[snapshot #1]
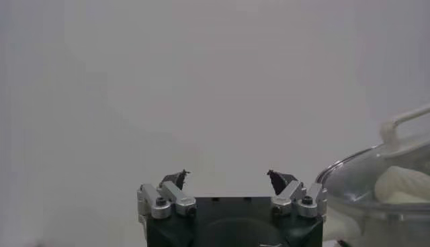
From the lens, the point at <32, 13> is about 0.552 m away.
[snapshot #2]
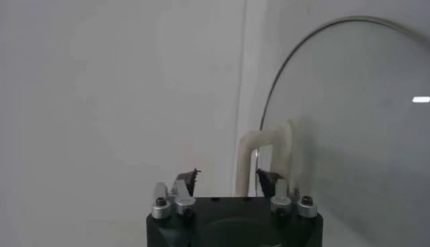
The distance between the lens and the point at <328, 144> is 0.179 m.
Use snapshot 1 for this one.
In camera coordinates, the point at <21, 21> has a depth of 0.551 m.
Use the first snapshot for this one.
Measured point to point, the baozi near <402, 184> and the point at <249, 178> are 0.327 m apart.
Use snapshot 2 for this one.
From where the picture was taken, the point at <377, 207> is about 0.135 m away.
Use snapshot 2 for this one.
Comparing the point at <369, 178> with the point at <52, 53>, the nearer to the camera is the point at <369, 178>.
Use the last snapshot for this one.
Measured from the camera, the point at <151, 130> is 0.529 m away.
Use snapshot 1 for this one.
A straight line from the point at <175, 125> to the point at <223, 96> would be 0.146 m long.
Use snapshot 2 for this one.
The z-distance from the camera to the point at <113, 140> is 0.514 m.
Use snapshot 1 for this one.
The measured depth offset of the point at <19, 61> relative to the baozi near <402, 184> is 0.229 m.
